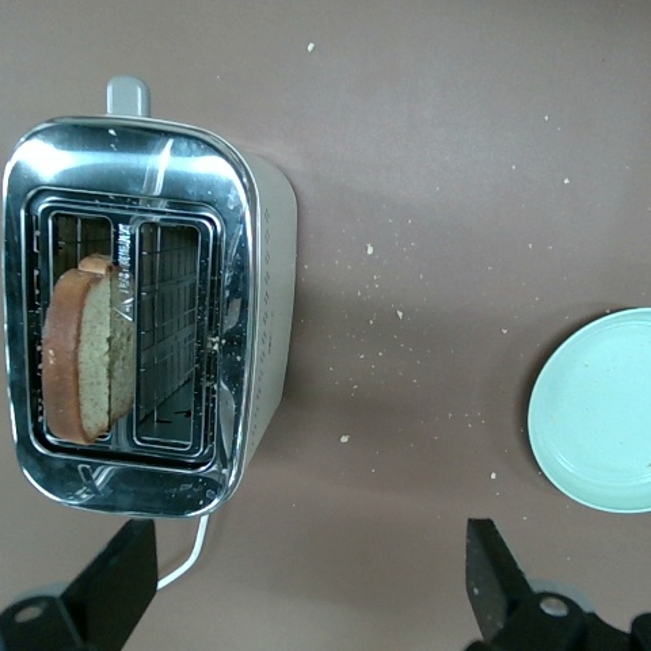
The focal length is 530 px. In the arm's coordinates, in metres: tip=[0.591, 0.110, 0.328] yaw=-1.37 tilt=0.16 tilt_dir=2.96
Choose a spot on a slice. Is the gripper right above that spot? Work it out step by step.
Slice: pixel (87, 373)
Spot straight below the gripper: (356, 312)
Error right in the image ≈ -0.136 m
Error up in the image ≈ 0.013 m, after correcting for the viewing angle (in raw pixels, the point is below the landing spot)
Image right, in the arm's axes = (cos(yaw), sin(yaw)) = (cos(-1.37), sin(-1.37)) = (0.199, -0.980)
Image up, in the arm's axes = (-sin(yaw), cos(yaw)) = (0.980, 0.199)
Move = error right * image right + error up * image up = -0.136 * (0.199, -0.980) + 0.013 * (0.980, 0.199) = (-0.014, 0.136) m
Goal = tip + move = (0.591, 0.110) + (-0.014, 0.136) = (0.577, 0.246) m
Length of the move = sqrt((-0.014)^2 + 0.136^2) = 0.137 m
Lined up (within 0.02 m)? 0.137 >= 0.02, so no
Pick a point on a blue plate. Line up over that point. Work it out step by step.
Blue plate: pixel (642, 403)
Spot straight below the gripper: (356, 312)
Error right in the image ≈ 0.269 m
Error up in the image ≈ -0.091 m
Image right, in the arm's axes = (cos(yaw), sin(yaw)) = (cos(-1.37), sin(-1.37)) = (0.199, -0.980)
Image up, in the arm's axes = (-sin(yaw), cos(yaw)) = (0.980, 0.199)
Move = error right * image right + error up * image up = 0.269 * (0.199, -0.980) + (-0.091) * (0.980, 0.199) = (-0.036, -0.282) m
Goal = tip + move = (0.591, 0.110) + (-0.036, -0.282) = (0.555, -0.172) m
Length of the move = sqrt((-0.036)^2 + (-0.282)^2) = 0.284 m
Already lined up (within 0.02 m)? 0.284 >= 0.02, so no
